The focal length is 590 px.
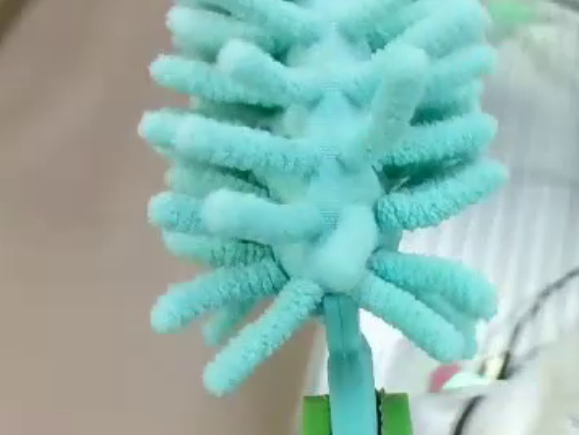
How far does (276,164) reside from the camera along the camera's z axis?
0.10m

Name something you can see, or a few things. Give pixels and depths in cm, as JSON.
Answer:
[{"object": "fluffy teal duster", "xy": [326, 137], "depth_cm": 10.5}]

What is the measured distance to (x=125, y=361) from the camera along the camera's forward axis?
45.4 cm

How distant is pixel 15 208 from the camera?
1.627 ft

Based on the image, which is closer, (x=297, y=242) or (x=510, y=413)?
(x=297, y=242)

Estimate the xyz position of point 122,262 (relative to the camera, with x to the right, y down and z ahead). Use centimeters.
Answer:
(-14.2, 3.5, 48.6)

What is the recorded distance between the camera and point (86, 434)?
0.43 metres

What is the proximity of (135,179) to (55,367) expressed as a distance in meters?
0.18

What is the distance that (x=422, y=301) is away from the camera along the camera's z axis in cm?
12.0

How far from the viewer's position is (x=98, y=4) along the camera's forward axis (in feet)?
1.94

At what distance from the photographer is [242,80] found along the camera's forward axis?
102 mm

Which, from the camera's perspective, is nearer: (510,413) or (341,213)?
(341,213)

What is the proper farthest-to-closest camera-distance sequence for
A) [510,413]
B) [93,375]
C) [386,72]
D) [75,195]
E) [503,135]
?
[503,135]
[75,195]
[93,375]
[510,413]
[386,72]

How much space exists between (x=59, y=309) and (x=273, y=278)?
402 millimetres

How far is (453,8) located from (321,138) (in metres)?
0.04

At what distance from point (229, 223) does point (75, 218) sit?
1.430 feet

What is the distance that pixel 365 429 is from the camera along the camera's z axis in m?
0.12

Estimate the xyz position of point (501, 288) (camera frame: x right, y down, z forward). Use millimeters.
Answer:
(249, 80, 656)
